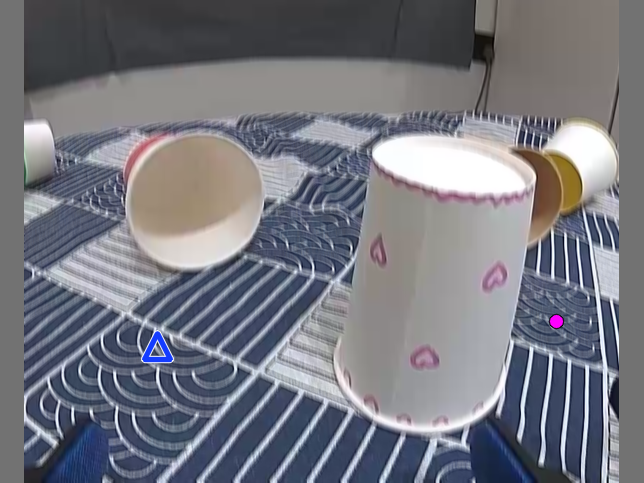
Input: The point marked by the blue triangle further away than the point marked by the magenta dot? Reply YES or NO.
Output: NO.
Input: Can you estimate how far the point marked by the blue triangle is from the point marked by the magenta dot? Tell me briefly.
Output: About 19.9 cm.
